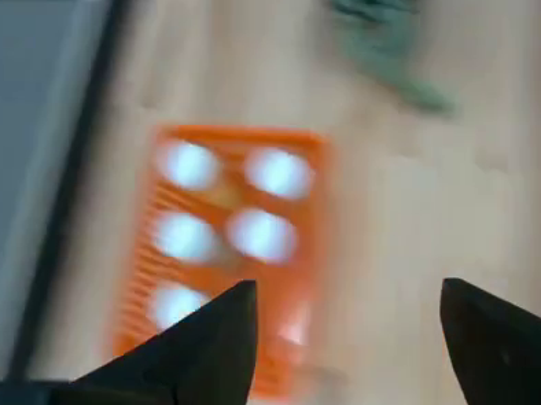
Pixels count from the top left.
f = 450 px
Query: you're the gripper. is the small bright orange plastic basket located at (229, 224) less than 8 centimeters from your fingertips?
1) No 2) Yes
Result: 1)
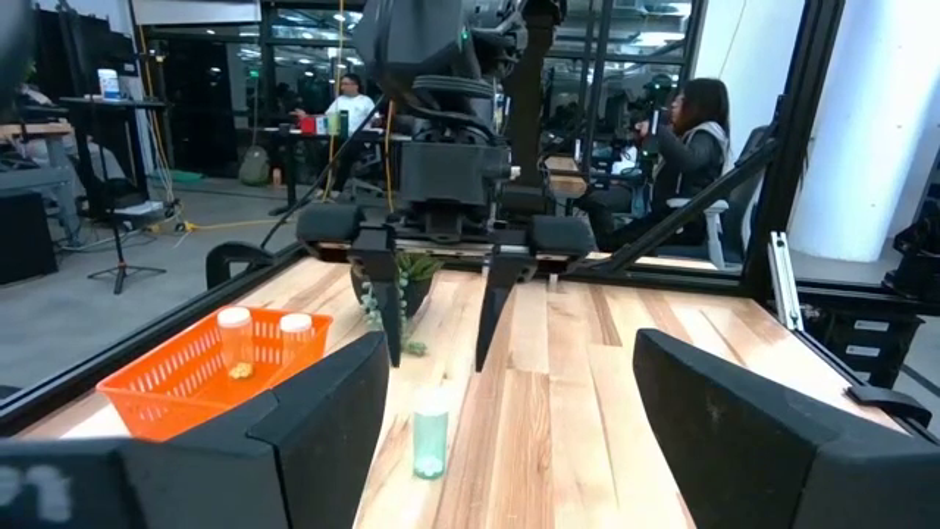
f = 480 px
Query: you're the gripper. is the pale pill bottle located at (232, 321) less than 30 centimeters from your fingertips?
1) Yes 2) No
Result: 2)
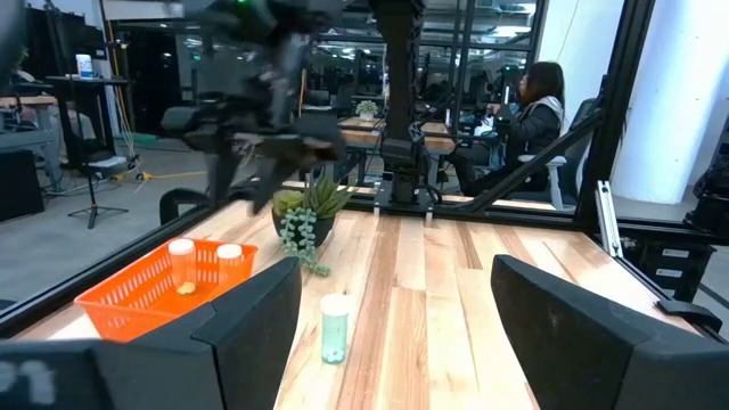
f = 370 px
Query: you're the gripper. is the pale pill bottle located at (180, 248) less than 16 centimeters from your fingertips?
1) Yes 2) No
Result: 2)
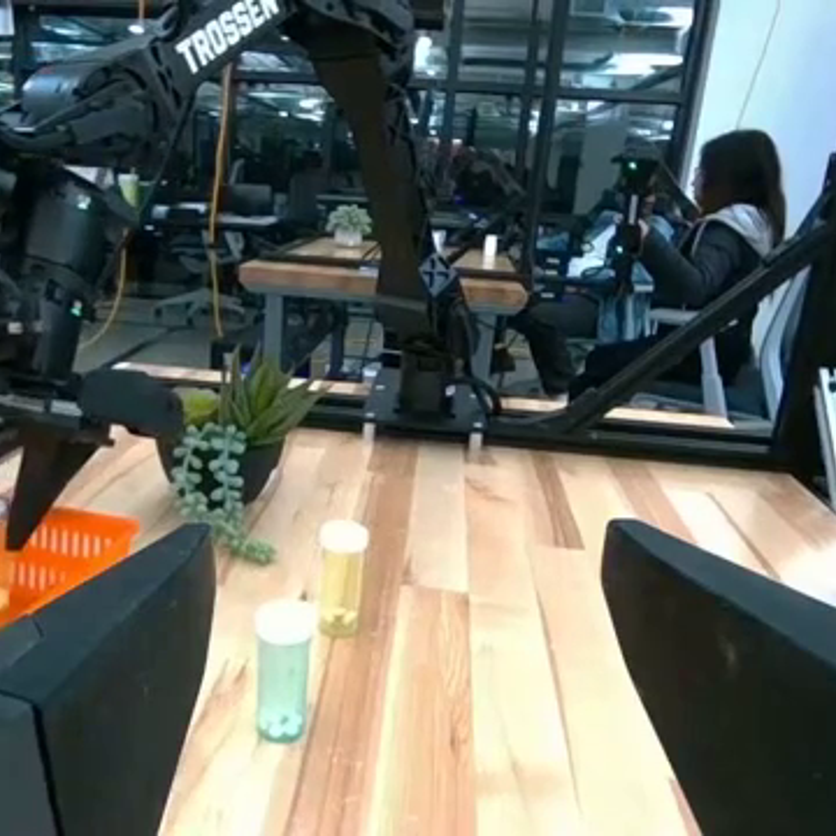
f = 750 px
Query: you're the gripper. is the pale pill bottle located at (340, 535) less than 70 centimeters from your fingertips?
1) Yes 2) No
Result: 1)
